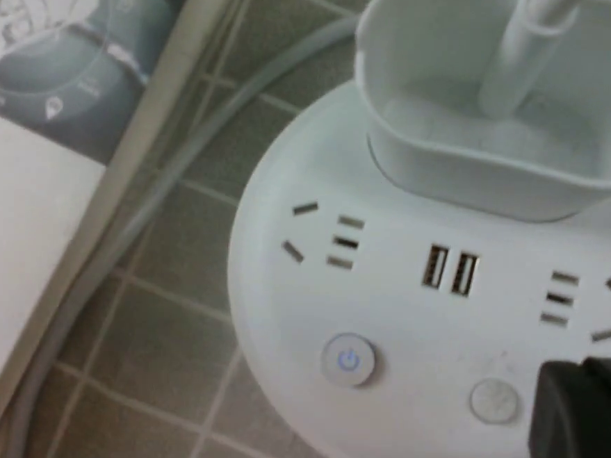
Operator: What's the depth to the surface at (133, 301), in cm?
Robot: Maybe 21.5cm.
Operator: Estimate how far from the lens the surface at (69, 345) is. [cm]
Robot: 21.8cm.
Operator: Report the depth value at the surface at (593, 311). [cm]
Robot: 16.6cm or so.
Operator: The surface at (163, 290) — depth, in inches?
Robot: Roughly 8.4in.
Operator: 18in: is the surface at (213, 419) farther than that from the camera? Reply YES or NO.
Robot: NO
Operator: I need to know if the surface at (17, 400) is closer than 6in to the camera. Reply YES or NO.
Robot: NO
